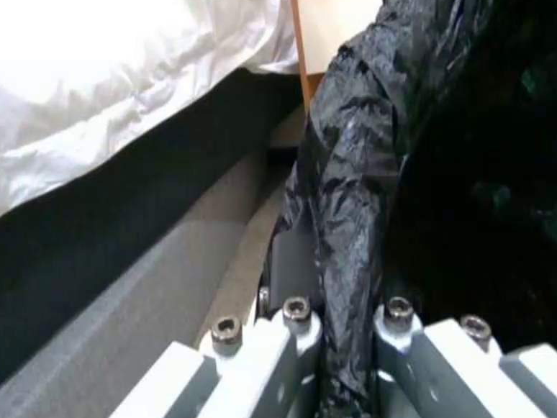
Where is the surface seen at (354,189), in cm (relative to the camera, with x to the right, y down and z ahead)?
(2.4, -0.4, 10.9)

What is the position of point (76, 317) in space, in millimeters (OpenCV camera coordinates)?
(-245, 99, 431)

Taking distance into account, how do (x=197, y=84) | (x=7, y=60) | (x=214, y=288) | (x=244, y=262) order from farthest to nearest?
(x=244, y=262), (x=214, y=288), (x=197, y=84), (x=7, y=60)

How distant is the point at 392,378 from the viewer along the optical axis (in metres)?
0.095

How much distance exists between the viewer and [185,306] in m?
0.612

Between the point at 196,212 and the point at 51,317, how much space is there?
281mm

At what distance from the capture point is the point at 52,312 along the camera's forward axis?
1.323 ft

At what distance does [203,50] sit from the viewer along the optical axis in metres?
0.517

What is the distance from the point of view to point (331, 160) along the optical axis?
4.57 inches

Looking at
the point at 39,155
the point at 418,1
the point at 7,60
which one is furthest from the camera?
the point at 39,155

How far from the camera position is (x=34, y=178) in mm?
343

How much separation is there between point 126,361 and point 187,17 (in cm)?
35.6

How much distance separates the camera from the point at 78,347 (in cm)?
40.7

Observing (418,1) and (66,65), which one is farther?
(66,65)

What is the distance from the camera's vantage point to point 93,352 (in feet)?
1.389

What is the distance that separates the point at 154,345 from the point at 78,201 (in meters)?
0.203

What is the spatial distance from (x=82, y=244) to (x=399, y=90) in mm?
417

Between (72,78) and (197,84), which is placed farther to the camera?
(197,84)

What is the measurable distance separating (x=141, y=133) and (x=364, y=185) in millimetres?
412

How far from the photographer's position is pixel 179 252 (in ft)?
1.954

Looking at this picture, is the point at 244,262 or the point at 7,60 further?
the point at 244,262

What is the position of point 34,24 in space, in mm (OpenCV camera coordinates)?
(-216, -123, 324)

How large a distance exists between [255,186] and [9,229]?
681mm
